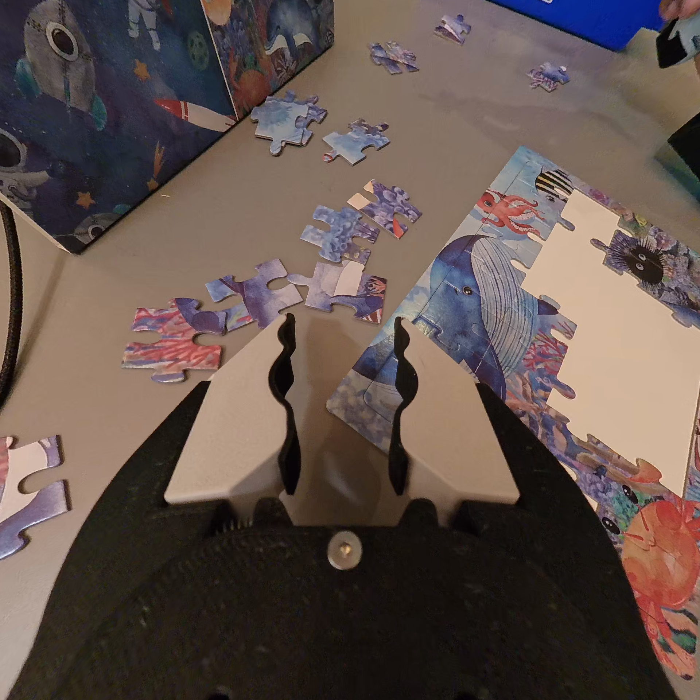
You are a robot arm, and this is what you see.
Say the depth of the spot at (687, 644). 145 millimetres
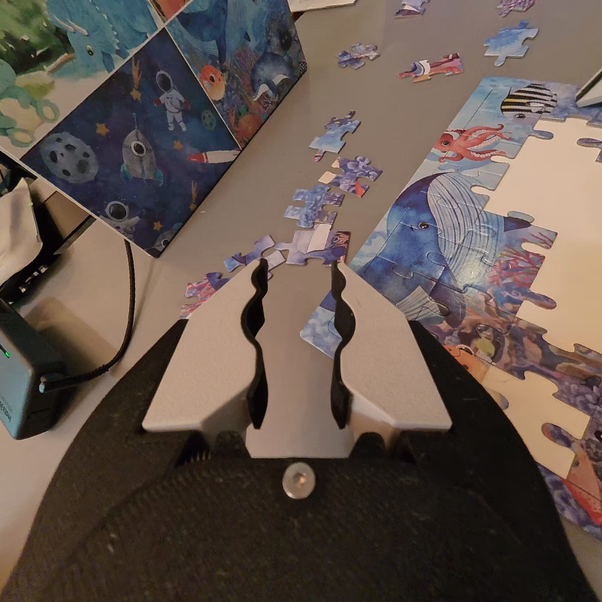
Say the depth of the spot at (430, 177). 222 millimetres
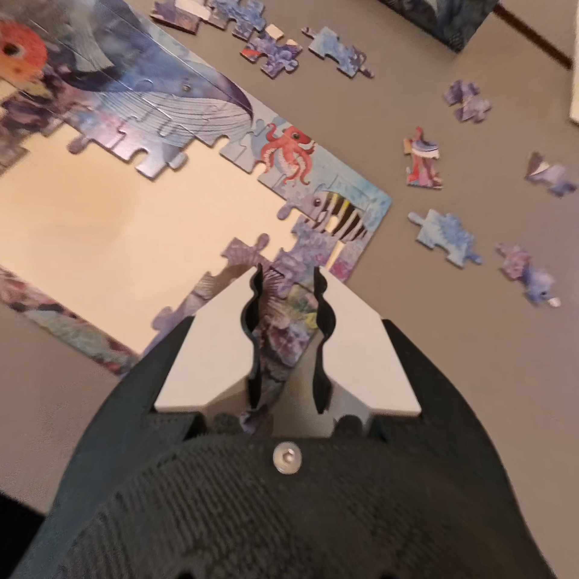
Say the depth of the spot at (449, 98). 240 millimetres
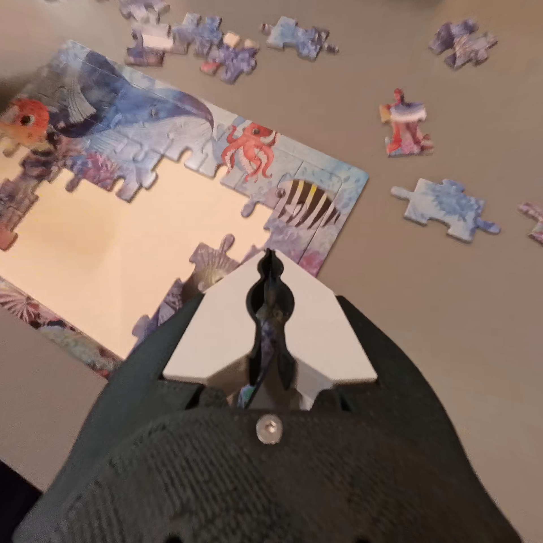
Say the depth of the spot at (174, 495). 41 millimetres
